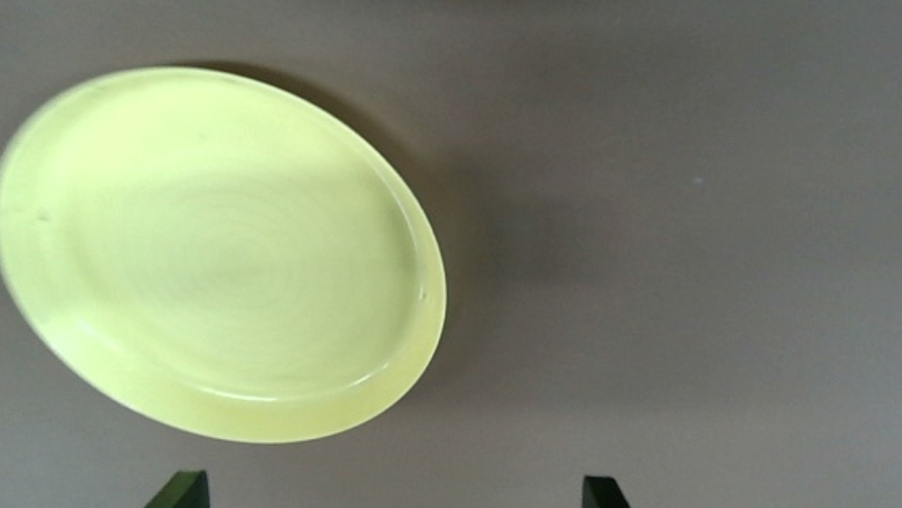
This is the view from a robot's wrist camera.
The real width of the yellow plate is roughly 19.1 cm.
